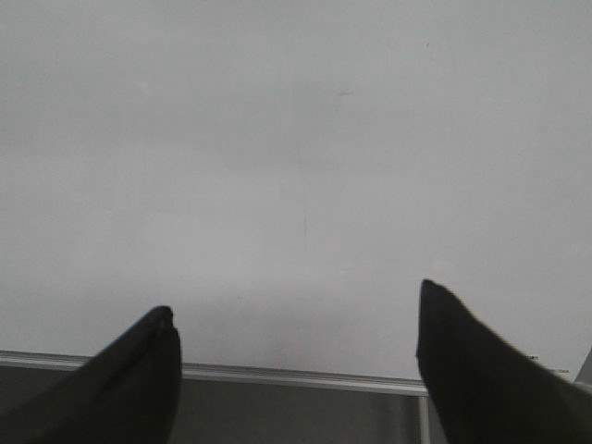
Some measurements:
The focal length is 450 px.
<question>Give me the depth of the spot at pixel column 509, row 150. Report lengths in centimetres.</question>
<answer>30.1 cm</answer>
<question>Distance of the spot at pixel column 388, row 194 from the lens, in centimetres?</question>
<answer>31.9 cm</answer>
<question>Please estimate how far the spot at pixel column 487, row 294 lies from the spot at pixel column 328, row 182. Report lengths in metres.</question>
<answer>0.161 m</answer>
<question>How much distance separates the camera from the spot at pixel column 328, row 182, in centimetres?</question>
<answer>31.7 cm</answer>
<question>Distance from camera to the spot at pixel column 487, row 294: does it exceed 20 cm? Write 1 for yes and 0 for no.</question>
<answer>1</answer>
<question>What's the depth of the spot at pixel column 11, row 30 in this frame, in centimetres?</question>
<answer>28.7 cm</answer>
